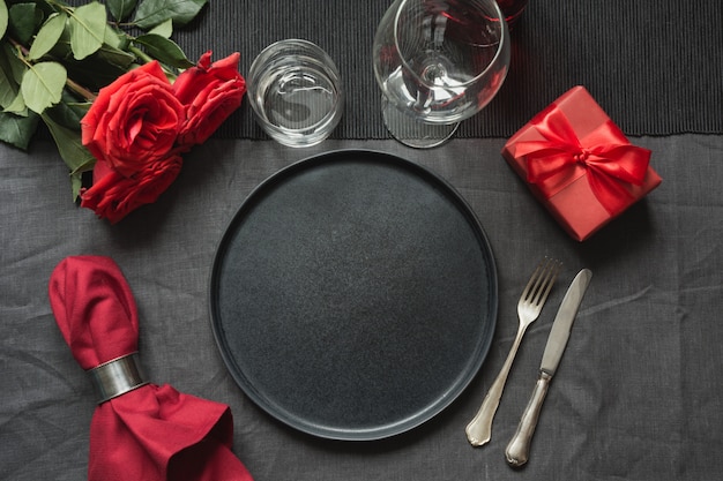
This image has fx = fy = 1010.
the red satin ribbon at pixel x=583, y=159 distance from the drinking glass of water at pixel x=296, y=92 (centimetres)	27
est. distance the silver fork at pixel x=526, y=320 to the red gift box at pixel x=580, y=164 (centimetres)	15
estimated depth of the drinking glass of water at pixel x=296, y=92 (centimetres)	94
